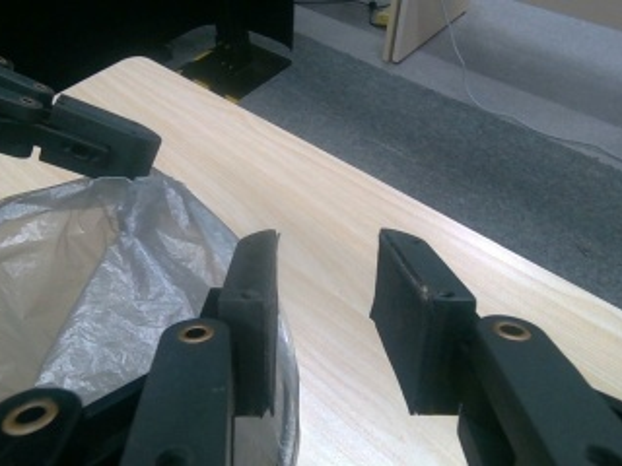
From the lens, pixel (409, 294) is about 8 centimeters away.
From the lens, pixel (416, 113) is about 146 centimeters away.
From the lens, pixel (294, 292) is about 32 centimeters away.
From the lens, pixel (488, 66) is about 163 centimeters away.
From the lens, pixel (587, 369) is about 29 centimeters away.
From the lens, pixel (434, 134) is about 139 centimeters away.
